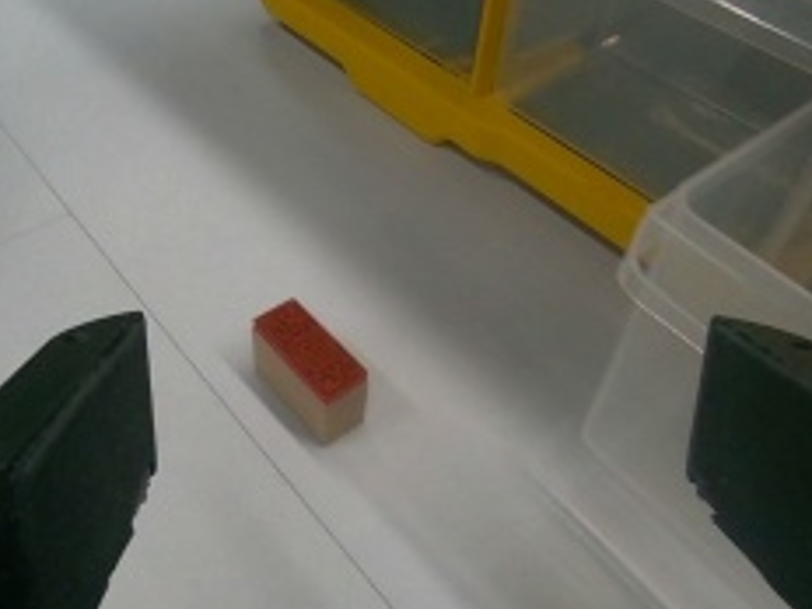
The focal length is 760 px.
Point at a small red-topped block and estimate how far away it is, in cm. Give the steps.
Location: (309, 369)
Endpoints: (258, 319), (359, 420)
Apparent size = √((359 - 258)² + (420 - 319)²) = 143 px
Real size ≈ 4.0 cm
Depth = focal length × real size / apparent size = 760 × 4.0 / 143 = 21.3 cm
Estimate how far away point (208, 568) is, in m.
0.194
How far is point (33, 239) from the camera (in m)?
0.267
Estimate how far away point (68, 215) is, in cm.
27.6
